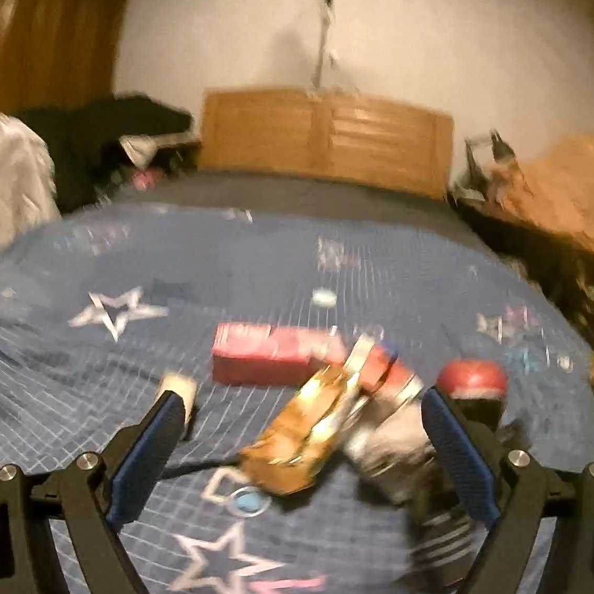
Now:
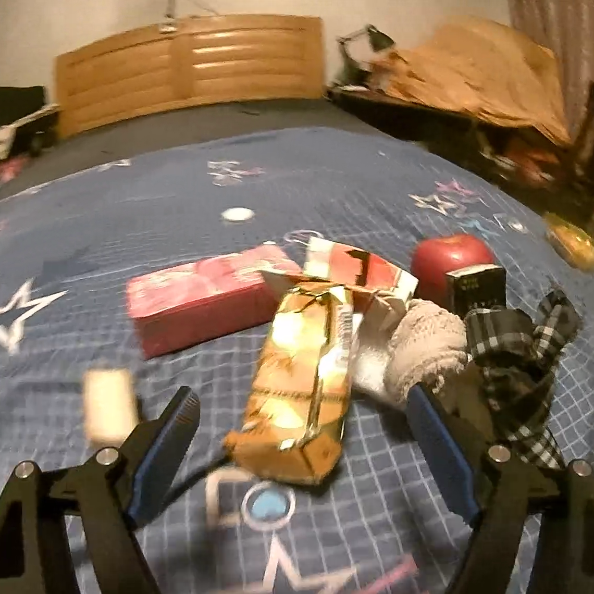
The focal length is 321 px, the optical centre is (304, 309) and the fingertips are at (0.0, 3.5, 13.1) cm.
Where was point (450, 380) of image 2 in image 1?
[399, 465]
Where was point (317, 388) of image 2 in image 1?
[309, 436]
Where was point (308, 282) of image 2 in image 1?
[336, 370]
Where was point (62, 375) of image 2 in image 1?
[148, 369]
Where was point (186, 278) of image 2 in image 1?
[261, 336]
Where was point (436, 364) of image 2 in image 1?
[393, 451]
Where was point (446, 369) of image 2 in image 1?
[397, 457]
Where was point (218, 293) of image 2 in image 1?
[279, 355]
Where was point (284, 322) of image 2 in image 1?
[309, 389]
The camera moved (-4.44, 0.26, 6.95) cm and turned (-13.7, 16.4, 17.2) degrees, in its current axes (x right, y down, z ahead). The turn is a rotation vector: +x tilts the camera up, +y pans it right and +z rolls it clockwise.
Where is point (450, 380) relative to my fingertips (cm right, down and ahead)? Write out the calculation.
Match in image 1: (399, 465)
Lens distortion: large, but it has little effect on this depth
Without the rotation = (399, 465) rotated by (13.7, -16.4, -17.2) degrees = (328, 356)
Disparity in x = 328 - 450 = -122 px
Pixels from centre = 328 - 304 = 24 px
Depth = (focal length * move right - pixels from centre * move ahead) / disparity = (321 * (-4.44) - 24 * 6.95) / (-122) = (-1425.24 - 166.8) / (-122) = -1592.04 / (-122) = 13.0 cm
Right of the camera ~ 6.5 cm
Down from the camera ~ 3.2 cm
From the fingertips = (right, down, depth) - fingertips = (6.5, 3.2, 13.0) - (0.0, 3.5, 13.1) = (6.5, -0.3, -0.1) cm
Between the fingers? no
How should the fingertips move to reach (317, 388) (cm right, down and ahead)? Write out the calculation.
Match in image 1: (309, 436)
Lens distortion: small
Without the rotation = (309, 436) rotated by (13.7, -16.4, -17.2) degrees = (244, 363)
Disparity in x = 244 - 317 = -73 px
Pixels from centre = 244 - 304 = -60 px
Depth = (focal length * move right - pixels from centre * move ahead) / disparity = (321 * (-4.44) - (-60) * 6.95) / (-73) = (-1425.24 - (-417)) / (-73) = -1008.24 / (-73) = 13.8 cm
Right of the camera = (x - centre x) * depth / focal length = (317 - 304) * 13.8 / 321 = 0.6 cm
Down from the camera = (y - centre y) * depth / focal length = (388 - 309) * 13.8 / 321 = 3.4 cm
From the fingertips = (right, down, depth) - fingertips = (0.6, 3.4, 13.8) - (0.0, 3.5, 13.1) = (0.6, -0.1, 0.7) cm
Between the fingers? maybe
